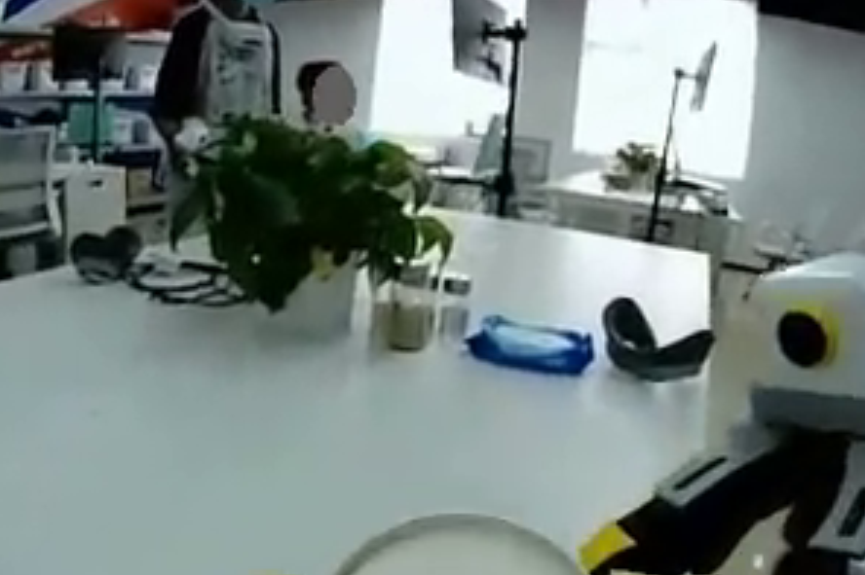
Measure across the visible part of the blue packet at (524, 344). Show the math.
Real size ≈ 16.5 cm
Edge pixels: (472, 335), (590, 357)
Apparent size = √((590 - 472)² + (357 - 335)²) = 120 px
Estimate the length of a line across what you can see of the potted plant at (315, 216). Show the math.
Real size ≈ 23.7 cm
Edge pixels: (292, 301), (339, 135)
Apparent size = √((339 - 292)² + (301 - 135)²) = 173 px
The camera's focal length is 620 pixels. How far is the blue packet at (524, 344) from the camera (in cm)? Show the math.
Distance = focal length × real size / apparent size = 620 × 16.5 / 120 = 85.2 cm
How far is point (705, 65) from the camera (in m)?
2.63
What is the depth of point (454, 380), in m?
0.78
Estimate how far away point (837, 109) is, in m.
4.44
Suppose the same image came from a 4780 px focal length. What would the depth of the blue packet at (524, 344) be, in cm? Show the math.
Distance = focal length × real size / apparent size = 4780 × 16.5 / 120 = 657.2 cm
